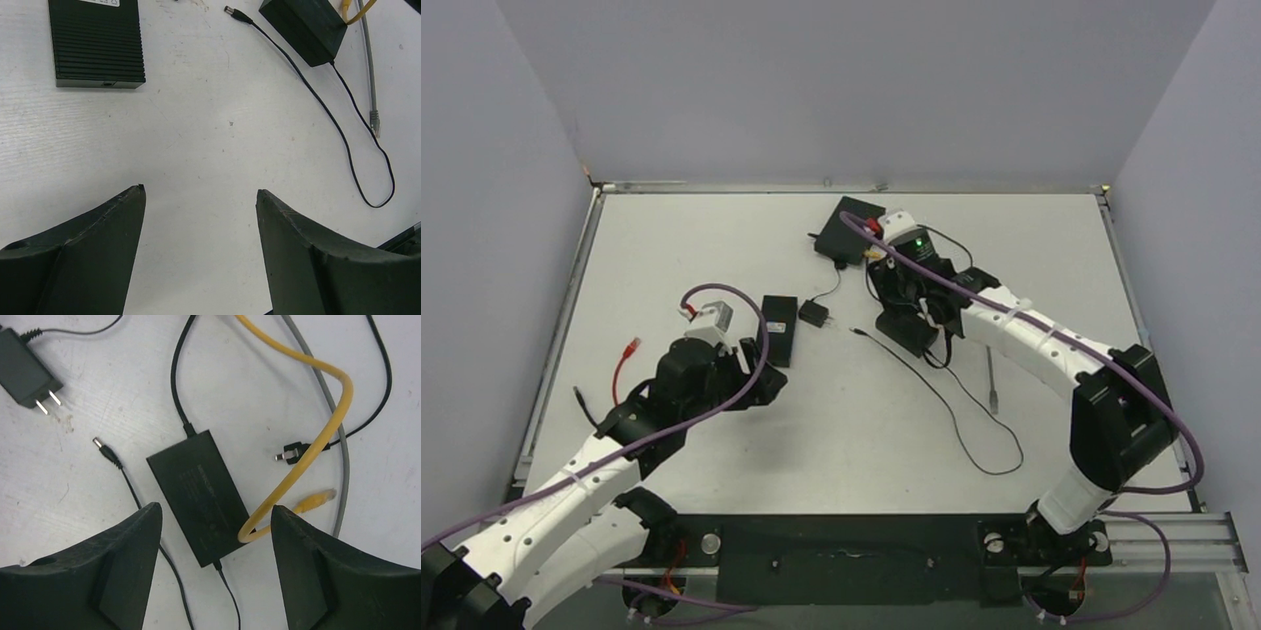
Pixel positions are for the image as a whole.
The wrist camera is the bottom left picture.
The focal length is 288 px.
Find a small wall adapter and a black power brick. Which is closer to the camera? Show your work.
Small wall adapter: at (15, 371), depth ≈ 21.6 cm
Black power brick: at (201, 503), depth ≈ 24.0 cm
Compare the depths: 21.6 < 24.0
Closer: small wall adapter
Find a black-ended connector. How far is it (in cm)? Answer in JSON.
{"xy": [290, 451], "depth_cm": 27.3}
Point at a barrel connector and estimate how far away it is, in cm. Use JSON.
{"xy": [102, 446], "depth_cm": 25.2}
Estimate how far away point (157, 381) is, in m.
0.262
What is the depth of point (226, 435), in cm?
27.9
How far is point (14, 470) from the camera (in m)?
0.243
